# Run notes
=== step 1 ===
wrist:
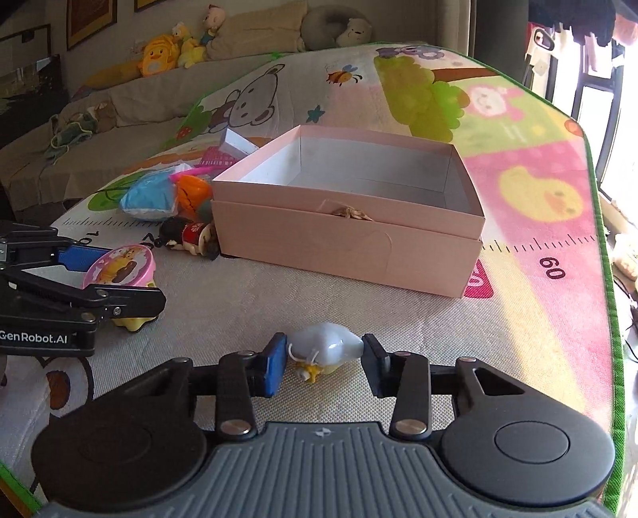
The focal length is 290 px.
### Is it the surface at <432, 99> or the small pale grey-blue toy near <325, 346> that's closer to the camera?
The small pale grey-blue toy near <325, 346>.

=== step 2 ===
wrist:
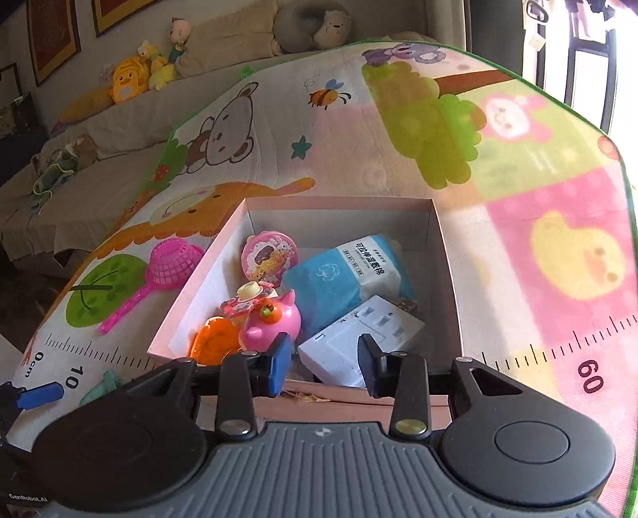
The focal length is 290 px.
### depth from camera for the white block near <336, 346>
188 mm.

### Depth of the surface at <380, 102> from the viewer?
413 mm.

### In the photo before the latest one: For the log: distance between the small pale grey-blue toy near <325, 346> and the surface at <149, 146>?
1025 mm.

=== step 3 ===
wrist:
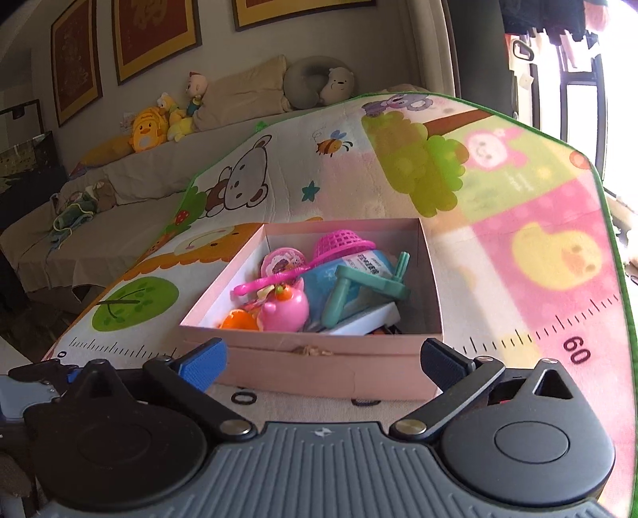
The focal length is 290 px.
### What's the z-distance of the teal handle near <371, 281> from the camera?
253 mm.

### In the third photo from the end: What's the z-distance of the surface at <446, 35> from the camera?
617 mm.

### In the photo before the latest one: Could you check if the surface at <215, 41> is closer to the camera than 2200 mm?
Yes.

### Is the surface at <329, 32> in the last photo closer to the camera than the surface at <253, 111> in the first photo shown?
No.

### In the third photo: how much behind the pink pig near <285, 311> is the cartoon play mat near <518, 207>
118 mm.

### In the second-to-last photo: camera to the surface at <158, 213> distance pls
463 mm.

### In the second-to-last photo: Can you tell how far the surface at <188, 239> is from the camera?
375 mm.

